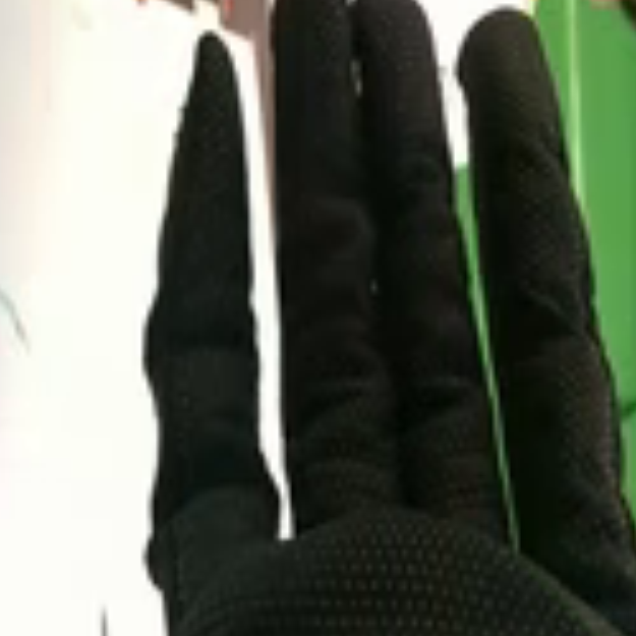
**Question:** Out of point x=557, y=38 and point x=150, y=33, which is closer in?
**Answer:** Point x=150, y=33.

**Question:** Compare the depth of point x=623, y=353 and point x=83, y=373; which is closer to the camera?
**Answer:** Point x=83, y=373.

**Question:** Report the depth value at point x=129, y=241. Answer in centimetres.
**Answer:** 26 cm.

